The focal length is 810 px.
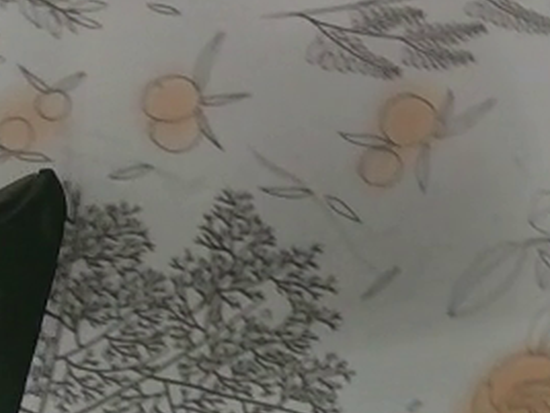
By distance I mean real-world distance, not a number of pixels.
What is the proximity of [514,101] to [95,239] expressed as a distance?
0.089 m

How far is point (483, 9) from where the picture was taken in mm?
162

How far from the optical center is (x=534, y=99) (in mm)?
165

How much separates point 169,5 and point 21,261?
56mm

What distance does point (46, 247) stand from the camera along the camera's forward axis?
0.478 feet

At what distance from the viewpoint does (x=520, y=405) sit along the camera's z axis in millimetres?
172

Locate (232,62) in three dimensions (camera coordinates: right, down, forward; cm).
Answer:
(-0.8, -2.9, 15.9)

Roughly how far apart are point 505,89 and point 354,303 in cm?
5.4

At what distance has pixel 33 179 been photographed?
0.148 meters

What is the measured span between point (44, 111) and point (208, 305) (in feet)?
0.162

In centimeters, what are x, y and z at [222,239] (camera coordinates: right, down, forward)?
(-1.0, 0.6, 16.3)

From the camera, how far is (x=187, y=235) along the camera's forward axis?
0.531ft

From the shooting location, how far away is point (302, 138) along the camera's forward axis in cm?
16.2

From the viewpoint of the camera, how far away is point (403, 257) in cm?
16.6

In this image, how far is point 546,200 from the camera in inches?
6.60

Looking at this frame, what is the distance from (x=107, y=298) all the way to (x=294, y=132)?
0.159 feet

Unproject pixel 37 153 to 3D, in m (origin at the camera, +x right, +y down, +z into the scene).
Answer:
(-0.045, -0.011, 0.158)

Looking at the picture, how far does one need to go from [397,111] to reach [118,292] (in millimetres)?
66
